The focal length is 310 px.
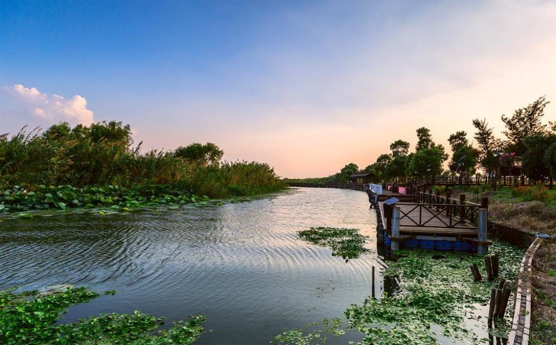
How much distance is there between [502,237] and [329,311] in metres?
12.4

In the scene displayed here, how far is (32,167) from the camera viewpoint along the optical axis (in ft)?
70.0

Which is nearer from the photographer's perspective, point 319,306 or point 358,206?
point 319,306

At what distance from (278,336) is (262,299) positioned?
5.88 ft

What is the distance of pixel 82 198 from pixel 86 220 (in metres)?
5.92

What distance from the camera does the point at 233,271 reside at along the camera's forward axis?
9484mm

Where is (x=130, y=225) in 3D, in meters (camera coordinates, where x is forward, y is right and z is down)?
(16.12, -7.79, 2.77)

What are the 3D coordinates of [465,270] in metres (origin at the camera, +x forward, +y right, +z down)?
(9.59, 5.87, 3.06)

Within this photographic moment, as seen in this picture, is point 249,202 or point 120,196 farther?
point 249,202

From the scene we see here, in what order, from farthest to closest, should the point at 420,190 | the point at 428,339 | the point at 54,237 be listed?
the point at 420,190 → the point at 54,237 → the point at 428,339

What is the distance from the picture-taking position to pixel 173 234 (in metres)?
14.5

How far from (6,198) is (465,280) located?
2356cm

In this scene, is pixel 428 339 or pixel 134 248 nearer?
pixel 428 339

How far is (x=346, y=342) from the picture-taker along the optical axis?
5.46 metres

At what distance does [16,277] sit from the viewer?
8023 mm

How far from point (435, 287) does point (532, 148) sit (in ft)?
115

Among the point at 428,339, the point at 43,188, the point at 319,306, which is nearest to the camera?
the point at 428,339

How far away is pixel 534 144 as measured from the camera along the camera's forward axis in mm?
33219

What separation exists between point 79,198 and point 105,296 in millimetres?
17446

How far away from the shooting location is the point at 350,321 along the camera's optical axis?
622cm

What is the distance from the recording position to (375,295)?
7688 millimetres

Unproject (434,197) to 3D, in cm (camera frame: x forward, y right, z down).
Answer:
(2141, 1097, 173)

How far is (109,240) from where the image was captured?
12570 mm
